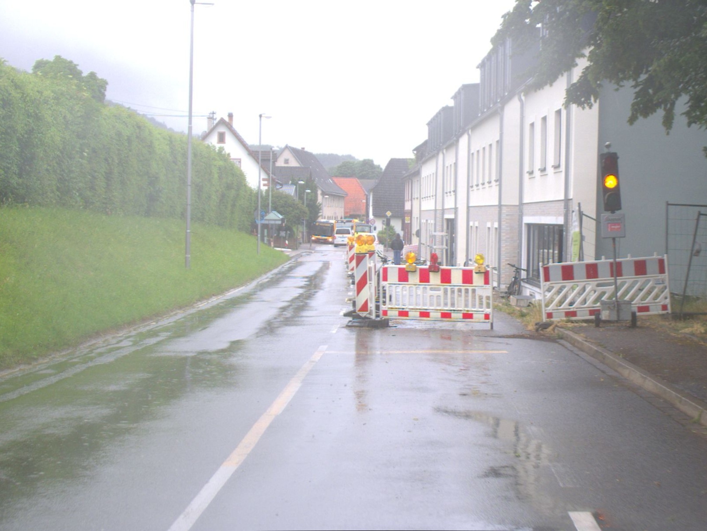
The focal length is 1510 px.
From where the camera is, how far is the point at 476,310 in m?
26.2

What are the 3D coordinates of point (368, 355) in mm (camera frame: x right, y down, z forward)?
(261, 1580, 26901)

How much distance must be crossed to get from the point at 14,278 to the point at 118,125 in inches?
966

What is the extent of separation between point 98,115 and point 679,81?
25220 mm

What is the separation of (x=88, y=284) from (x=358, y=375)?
5.10m

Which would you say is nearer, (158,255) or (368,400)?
(368,400)

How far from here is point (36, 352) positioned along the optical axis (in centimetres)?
1943

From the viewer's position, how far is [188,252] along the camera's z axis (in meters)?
45.8

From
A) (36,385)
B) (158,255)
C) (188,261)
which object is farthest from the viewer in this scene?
(188,261)

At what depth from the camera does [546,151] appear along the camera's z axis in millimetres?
40846

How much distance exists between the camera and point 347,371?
27.1m

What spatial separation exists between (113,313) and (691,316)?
31.6 feet

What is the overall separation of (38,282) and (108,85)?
68.9 ft

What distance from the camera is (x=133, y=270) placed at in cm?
3293

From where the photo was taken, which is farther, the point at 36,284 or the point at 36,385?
the point at 36,284

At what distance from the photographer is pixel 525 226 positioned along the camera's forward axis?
4754 cm

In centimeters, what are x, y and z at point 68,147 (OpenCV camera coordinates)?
(-711, -292, 3784)

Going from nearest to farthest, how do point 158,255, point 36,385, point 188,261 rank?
point 36,385, point 158,255, point 188,261

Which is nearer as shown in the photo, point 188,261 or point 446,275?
point 446,275

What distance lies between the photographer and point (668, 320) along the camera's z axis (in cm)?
2406

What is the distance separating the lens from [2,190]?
3305 cm

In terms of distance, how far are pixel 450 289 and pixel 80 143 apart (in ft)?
60.2

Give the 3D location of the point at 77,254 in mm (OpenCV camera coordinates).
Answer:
(-5260, -204, 28980)
